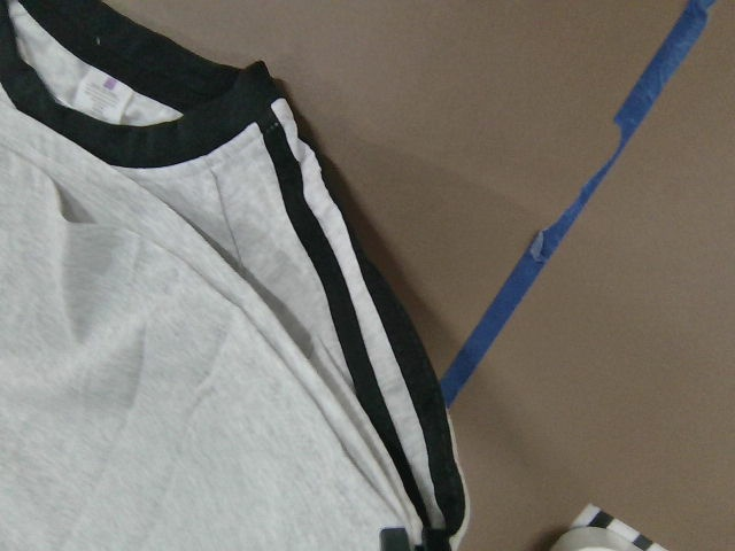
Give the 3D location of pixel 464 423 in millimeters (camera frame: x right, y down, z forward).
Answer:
(44, 69, 244)

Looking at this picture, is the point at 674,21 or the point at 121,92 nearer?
the point at 674,21

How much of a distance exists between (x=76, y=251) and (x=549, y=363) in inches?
8.85

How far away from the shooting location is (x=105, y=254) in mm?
249

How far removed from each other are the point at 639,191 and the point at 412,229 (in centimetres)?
9.3

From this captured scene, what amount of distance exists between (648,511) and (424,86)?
0.685 feet

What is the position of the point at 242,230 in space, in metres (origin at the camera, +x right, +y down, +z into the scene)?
(-0.057, -0.020, 0.240)

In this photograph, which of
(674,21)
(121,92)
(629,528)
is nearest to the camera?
(674,21)

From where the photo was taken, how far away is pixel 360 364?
0.694 ft

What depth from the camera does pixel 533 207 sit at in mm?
224

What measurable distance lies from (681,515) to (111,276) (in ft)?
0.908

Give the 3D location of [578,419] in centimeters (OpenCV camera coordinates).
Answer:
(9.2, 6.4, 23.3)

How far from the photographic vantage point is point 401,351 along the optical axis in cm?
20.8

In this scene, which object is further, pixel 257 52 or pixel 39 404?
pixel 39 404

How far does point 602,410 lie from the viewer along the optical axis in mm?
230

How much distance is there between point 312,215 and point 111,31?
135 mm

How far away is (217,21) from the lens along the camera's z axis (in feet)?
0.798

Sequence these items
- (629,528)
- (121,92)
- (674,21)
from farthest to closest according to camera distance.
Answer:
(121,92) → (629,528) → (674,21)

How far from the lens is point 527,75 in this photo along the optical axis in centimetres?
21.7

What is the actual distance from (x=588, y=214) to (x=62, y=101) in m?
0.252

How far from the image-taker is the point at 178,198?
0.804ft

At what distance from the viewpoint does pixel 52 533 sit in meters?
0.280

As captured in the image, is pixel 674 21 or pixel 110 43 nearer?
pixel 674 21
